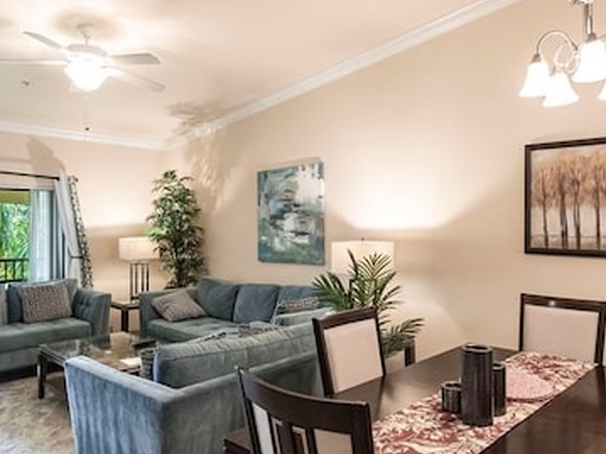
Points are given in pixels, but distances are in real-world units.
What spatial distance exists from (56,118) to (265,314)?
3359 millimetres

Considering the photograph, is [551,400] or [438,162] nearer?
[551,400]

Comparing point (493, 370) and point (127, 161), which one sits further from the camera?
point (127, 161)

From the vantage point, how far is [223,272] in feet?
19.9

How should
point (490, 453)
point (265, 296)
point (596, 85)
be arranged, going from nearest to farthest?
point (490, 453) → point (596, 85) → point (265, 296)

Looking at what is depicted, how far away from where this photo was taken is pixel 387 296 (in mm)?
3897

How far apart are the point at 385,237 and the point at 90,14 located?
9.30ft

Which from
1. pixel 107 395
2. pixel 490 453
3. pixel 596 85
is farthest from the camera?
pixel 596 85

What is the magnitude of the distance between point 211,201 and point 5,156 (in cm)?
235

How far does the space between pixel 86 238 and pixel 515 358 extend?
212 inches

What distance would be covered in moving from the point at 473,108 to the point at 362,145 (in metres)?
1.12

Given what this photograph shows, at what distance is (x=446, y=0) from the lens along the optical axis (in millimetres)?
3439

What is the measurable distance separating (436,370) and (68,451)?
8.02 feet

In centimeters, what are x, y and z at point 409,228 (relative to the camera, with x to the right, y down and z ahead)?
(92, 1, 407)

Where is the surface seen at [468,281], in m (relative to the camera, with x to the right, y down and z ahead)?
(1.29, 0.42, 3.68)

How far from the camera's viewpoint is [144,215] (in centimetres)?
683

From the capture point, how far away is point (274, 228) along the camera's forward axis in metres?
5.29

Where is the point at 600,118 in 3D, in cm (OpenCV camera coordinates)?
(195, -71, 305)

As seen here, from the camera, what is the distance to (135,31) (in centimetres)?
364

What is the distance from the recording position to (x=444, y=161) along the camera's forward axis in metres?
3.82

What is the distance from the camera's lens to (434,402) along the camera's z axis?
184cm

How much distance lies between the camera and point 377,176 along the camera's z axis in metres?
4.32

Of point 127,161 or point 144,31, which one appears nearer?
point 144,31
